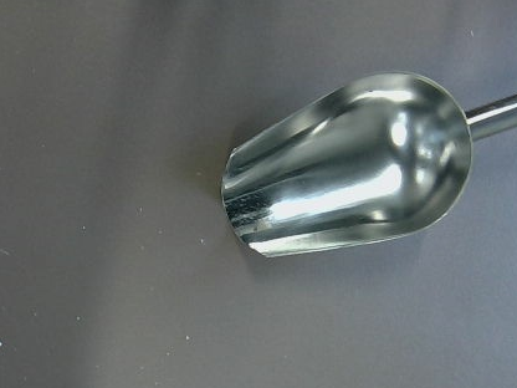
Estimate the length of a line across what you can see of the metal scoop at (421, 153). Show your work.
True size: about 8.9 cm
Endpoints: (405, 74), (435, 220)
Apparent size = sqrt((435 - 405)^2 + (220 - 74)^2) = 149 px
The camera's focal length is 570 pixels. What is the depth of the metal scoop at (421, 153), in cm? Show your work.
Distance from the camera = focal length * true size / apparent size = 570 * 8.9 / 149 = 34.0 cm
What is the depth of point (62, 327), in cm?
36.5
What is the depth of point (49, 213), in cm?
36.3
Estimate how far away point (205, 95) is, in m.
0.368
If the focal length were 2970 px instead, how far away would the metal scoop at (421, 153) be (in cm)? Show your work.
Distance from the camera = focal length * true size / apparent size = 2970 * 8.9 / 149 = 177.4 cm
